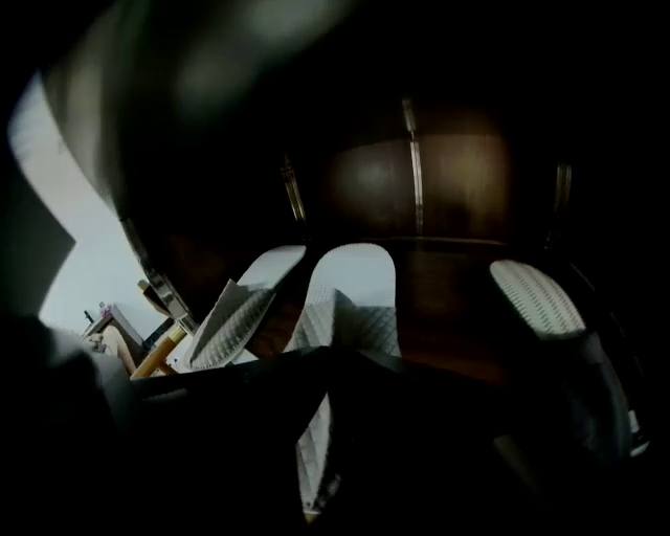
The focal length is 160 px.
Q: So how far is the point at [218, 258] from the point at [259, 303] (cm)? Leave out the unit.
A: 20
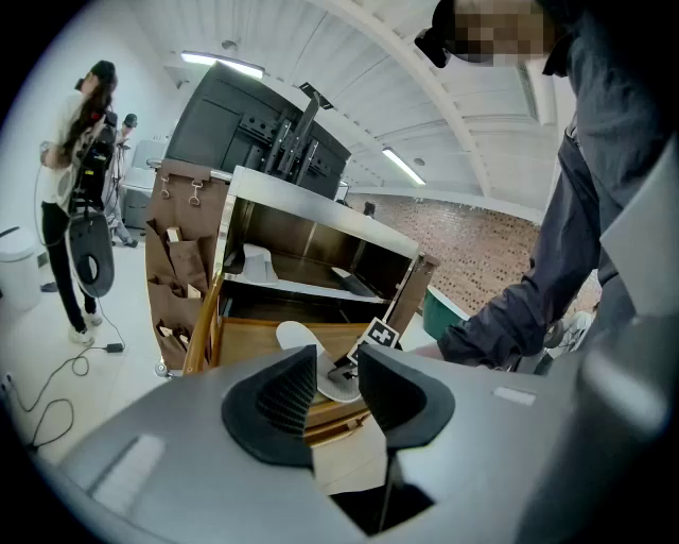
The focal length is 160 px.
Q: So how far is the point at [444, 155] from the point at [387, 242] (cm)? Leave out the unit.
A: 318
